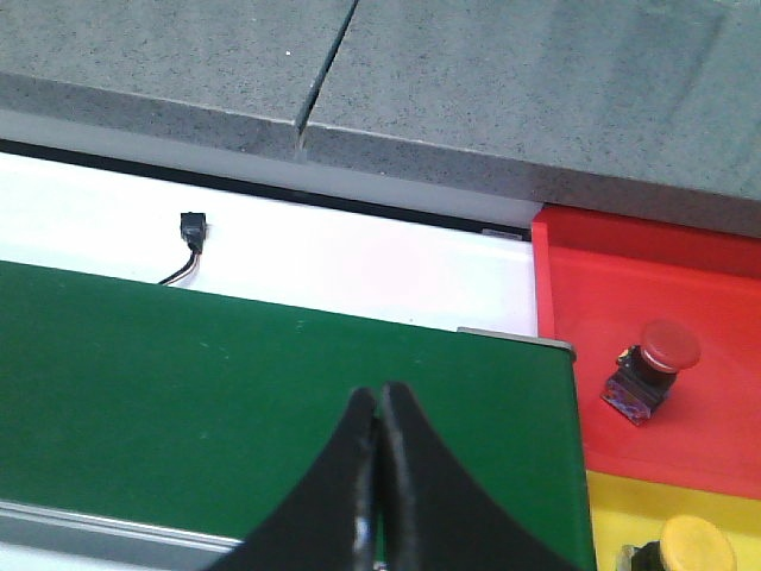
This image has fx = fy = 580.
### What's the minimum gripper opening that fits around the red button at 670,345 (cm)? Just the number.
3.7

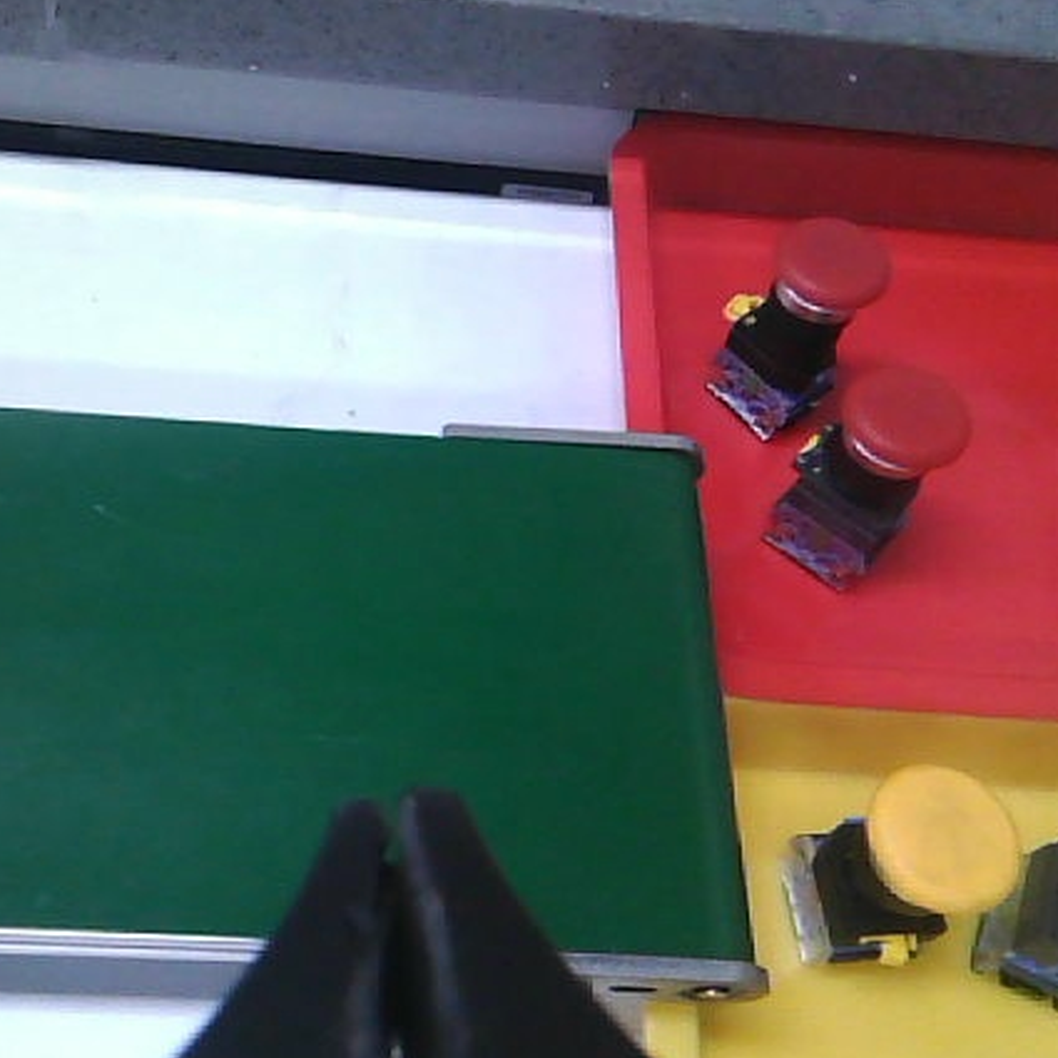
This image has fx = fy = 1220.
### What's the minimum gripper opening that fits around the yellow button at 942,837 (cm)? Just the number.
3.6

